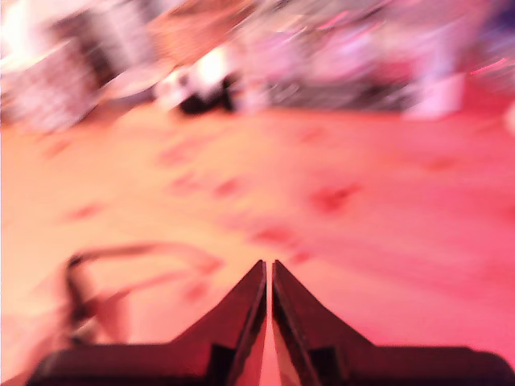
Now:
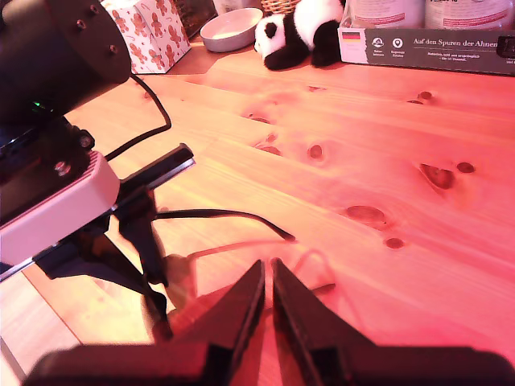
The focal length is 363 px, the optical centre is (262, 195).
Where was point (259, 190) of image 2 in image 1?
[179, 227]
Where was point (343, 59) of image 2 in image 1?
[244, 107]
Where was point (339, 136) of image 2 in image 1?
[248, 171]
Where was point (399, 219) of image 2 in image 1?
[304, 235]
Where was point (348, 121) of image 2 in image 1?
[253, 158]
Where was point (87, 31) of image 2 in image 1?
moved
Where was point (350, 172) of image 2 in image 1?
[260, 201]
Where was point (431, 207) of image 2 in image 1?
[328, 222]
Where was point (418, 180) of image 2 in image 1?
[316, 201]
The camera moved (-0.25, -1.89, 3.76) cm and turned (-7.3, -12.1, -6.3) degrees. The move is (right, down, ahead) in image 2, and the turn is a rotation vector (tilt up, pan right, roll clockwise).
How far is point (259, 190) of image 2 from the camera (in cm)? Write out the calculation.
Same point in image 1: (179, 227)
Lens distortion: small
Corrected for the turn = (179, 227) rotated by (7.3, 12.1, 6.3) degrees = (257, 175)
Shift in y = 175 − 190 = -15 px
Pixels from centre = 175 − 195 = -20 px
Depth = (focal length × move down − pixels from centre × move ahead) / shift = (363 × (-1.89) − (-20) × 3.76) / (-15) = (-686.07 − (-75.2)) / (-15) = -610.87 / (-15) = 40.7 cm
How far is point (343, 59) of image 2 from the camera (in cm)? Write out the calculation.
Same point in image 1: (244, 107)
Lens distortion: small
Corrected for the turn = (244, 107) rotated by (7.3, 12.1, 6.3) degrees = (335, 57)
Shift in x = 335 − 343 = -8 px, too small to triangulate
Estimated depth ≈ 53.4 cm
